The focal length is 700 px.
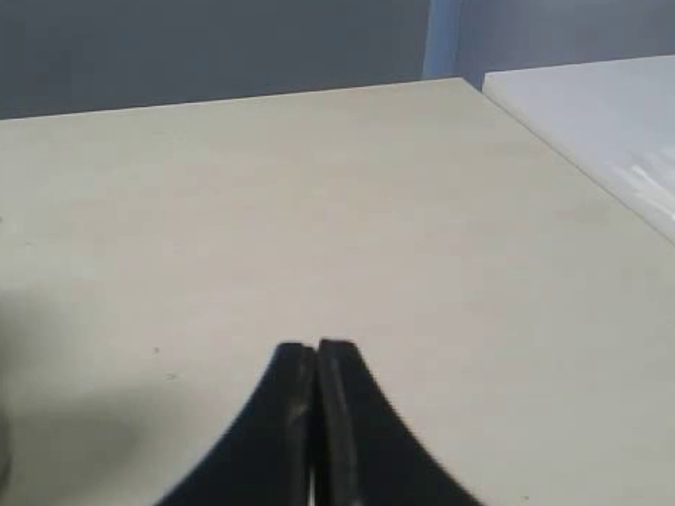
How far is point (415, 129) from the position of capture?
622 mm

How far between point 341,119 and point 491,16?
1.640 ft

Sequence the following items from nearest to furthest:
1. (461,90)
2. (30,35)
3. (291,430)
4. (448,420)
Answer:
(291,430) < (448,420) < (461,90) < (30,35)

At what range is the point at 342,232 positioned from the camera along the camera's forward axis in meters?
0.486

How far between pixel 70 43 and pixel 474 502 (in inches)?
33.08

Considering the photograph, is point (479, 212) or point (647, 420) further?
point (479, 212)

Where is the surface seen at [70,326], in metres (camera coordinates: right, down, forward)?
(-0.151, 0.041, 0.401)

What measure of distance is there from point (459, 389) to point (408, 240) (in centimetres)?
13.5

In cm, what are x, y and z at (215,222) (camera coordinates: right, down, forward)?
(-8.6, -2.2, 49.2)

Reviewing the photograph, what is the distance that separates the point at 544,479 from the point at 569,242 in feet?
0.649

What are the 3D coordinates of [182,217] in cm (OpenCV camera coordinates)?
(-11.0, -2.5, 49.6)

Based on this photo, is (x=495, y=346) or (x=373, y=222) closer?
(x=495, y=346)

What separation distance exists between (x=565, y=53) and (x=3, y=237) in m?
0.929

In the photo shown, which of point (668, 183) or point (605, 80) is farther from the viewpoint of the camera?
point (605, 80)

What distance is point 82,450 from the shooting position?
1.095 feet

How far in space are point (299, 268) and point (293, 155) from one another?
15.5cm

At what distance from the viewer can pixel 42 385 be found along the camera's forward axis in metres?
0.365

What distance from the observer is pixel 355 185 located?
0.539m

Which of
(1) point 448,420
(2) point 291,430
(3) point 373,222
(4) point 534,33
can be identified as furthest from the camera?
(4) point 534,33

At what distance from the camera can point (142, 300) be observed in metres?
0.422

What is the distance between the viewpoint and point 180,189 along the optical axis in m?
0.526

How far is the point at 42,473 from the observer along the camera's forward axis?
32.3 centimetres

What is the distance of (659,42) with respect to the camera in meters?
1.192
